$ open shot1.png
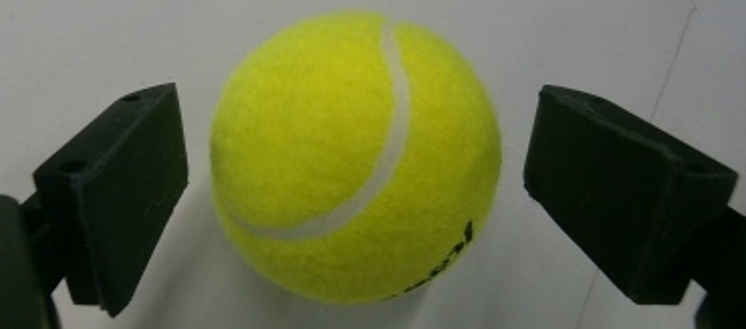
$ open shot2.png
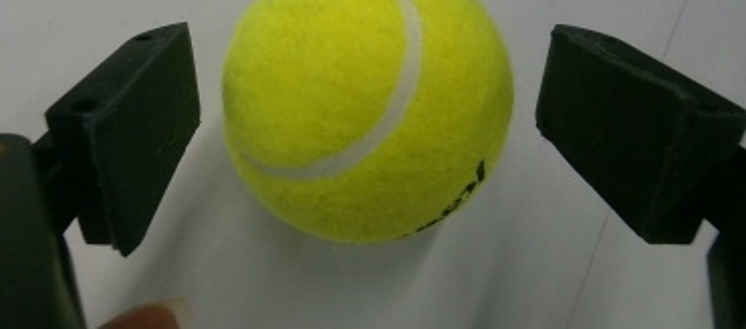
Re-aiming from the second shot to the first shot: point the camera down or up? Up
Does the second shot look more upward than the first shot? No
